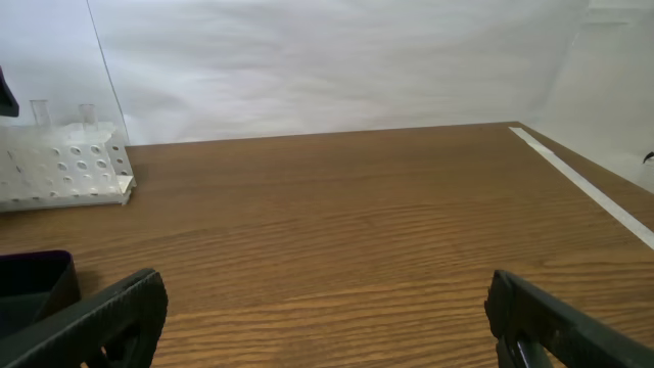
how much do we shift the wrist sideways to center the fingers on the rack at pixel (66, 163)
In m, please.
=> left: 0.331 meters
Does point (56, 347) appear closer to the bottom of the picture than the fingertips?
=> yes
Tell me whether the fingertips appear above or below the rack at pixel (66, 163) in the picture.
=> below
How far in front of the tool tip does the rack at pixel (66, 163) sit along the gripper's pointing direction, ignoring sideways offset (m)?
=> around 0.259 meters
